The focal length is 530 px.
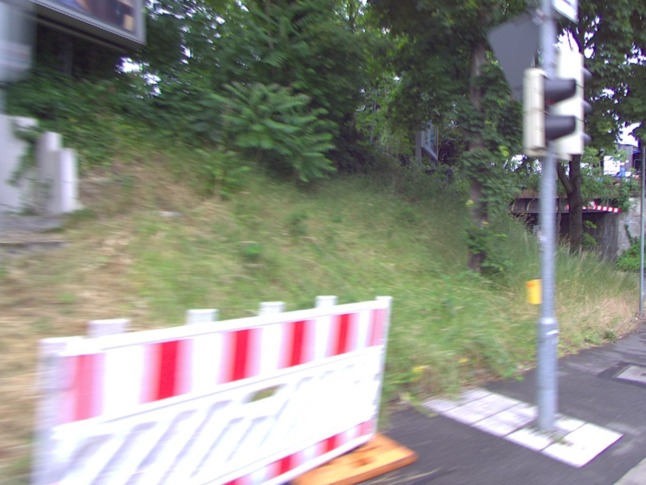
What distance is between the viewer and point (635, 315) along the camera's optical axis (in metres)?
10.7

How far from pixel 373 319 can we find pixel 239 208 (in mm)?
2986

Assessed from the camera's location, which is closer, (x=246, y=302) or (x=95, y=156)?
(x=246, y=302)

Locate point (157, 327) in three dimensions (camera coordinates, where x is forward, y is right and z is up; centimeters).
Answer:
(485, -148, -73)

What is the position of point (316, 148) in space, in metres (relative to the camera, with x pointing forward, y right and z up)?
(9.26, -0.10, 1.57)

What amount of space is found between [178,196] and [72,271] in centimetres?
241

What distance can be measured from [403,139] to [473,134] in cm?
711

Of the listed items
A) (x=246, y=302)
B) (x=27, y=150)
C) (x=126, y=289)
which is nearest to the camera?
(x=126, y=289)

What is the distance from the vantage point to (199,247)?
21.8 feet

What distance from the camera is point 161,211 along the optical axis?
716 cm

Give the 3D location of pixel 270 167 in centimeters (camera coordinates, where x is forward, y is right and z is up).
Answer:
(939, -91, 126)

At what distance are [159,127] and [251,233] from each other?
3.00 metres

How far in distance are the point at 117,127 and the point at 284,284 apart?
3.91 m

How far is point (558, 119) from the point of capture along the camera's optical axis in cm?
384

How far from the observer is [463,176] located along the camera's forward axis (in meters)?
9.14

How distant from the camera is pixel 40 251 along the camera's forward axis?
19.5ft

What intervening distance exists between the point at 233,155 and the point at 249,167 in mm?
994

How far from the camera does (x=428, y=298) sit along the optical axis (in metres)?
7.32

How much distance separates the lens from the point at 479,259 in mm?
8839

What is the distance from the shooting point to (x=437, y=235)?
35.2ft

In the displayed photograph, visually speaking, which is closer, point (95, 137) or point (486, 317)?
point (486, 317)

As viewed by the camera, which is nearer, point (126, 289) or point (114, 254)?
point (126, 289)

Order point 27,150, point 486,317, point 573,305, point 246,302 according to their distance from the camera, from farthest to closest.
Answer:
point 573,305
point 27,150
point 486,317
point 246,302
